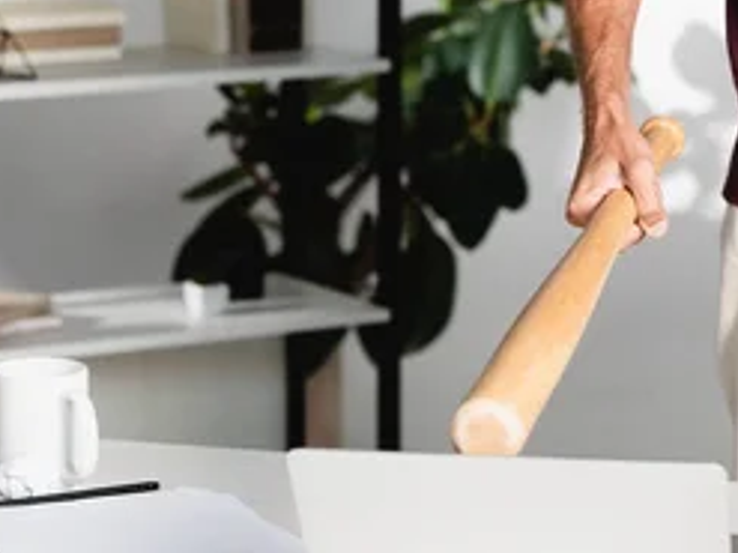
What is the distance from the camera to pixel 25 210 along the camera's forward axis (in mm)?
5320

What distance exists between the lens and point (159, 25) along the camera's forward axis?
4.57 metres

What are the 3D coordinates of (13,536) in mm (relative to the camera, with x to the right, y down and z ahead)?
(-279, 204, 2151)

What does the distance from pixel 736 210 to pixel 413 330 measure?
2039 mm

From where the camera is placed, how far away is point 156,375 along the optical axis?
4.34 metres

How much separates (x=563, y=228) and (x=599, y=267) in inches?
149

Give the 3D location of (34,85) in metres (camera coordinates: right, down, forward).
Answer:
(-0.49, -0.28, 3.99)

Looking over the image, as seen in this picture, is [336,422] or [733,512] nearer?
[733,512]

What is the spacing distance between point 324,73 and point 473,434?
2.49 meters

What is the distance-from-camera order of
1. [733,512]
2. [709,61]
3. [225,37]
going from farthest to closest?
[709,61], [225,37], [733,512]

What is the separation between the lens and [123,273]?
5408mm

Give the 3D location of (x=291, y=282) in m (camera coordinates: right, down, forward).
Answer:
(-0.13, 0.01, 4.57)

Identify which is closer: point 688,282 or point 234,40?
point 234,40

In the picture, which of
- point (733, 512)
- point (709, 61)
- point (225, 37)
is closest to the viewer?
point (733, 512)

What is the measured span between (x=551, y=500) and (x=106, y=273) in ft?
12.2

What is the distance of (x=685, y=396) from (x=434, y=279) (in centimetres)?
102

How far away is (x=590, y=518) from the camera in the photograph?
175cm

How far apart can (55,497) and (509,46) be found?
2345 millimetres

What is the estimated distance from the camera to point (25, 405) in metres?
2.30

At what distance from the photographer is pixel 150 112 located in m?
5.38

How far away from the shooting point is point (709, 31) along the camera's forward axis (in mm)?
5378

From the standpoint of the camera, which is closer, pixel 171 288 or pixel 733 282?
pixel 733 282

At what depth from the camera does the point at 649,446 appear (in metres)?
5.37
